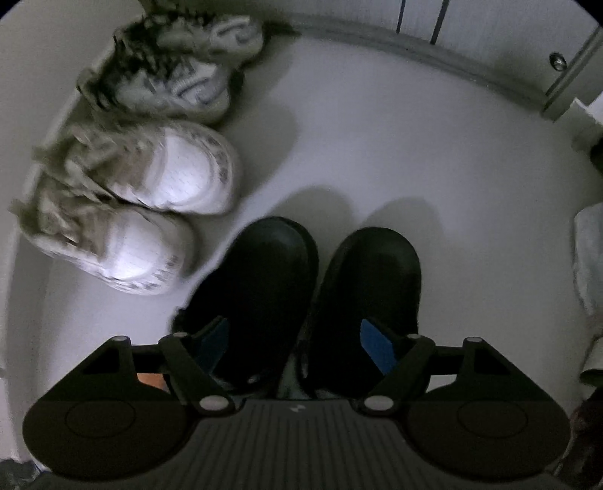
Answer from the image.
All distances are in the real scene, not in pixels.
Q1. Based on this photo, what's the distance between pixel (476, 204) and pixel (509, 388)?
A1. ~0.204 m

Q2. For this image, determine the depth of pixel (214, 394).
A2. The depth is 0.062 m.

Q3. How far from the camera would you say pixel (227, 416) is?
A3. About 0.055 m from the camera.

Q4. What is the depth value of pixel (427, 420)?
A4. It's about 0.050 m away.

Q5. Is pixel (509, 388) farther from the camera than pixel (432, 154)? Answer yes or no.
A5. No.

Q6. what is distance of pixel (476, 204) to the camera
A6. 0.210 m, roughly.

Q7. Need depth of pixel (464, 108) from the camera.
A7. It's roughly 0.227 m from the lens.

